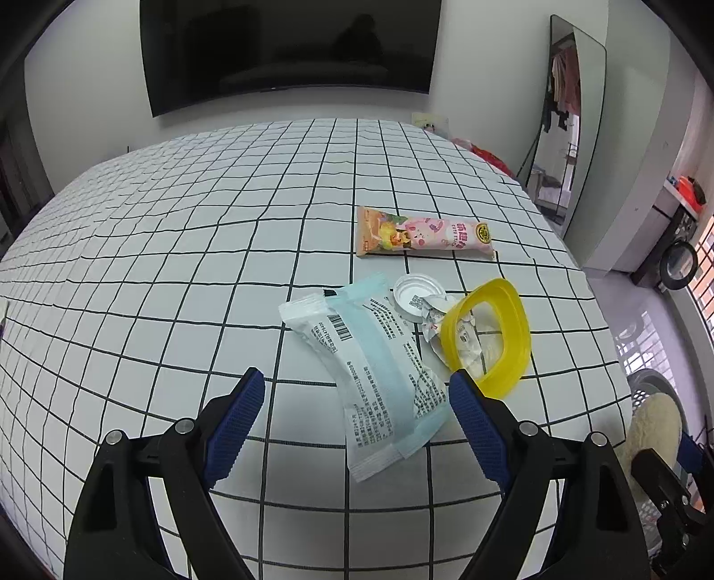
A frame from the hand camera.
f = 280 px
Question: Along the viewing direction, how far away is the slippery wrapper seen at x=379, y=362, in millimeters?
Answer: 134 millimeters

Question: The surface at x=539, y=468 closer than the surface at x=496, y=294?
Answer: Yes

Question: How far is the surface at x=327, y=501 from where the picture was taken, in millimeters?
Answer: 117 millimeters

